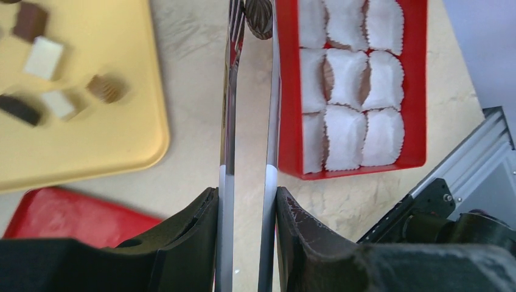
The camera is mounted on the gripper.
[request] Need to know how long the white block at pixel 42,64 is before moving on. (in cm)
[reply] 3.5 centimetres
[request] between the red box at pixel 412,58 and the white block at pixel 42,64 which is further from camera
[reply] the red box
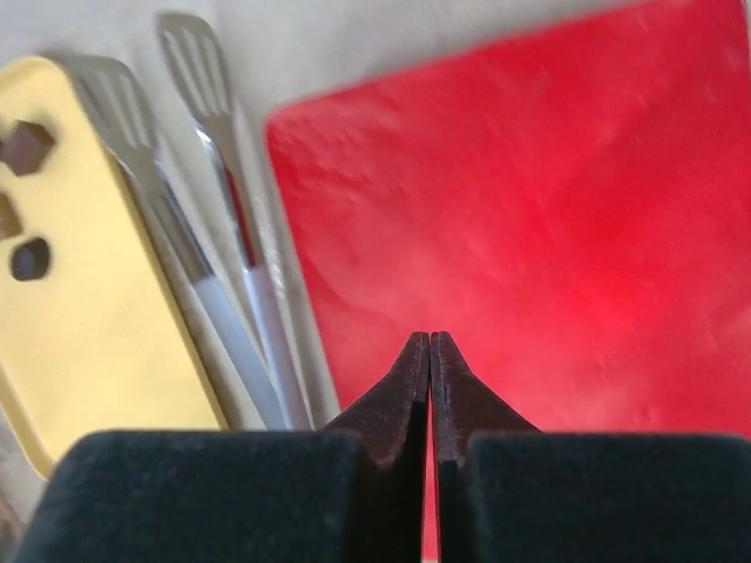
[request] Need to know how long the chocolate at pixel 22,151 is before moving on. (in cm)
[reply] 3.8 centimetres
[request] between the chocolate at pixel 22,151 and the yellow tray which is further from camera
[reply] the yellow tray
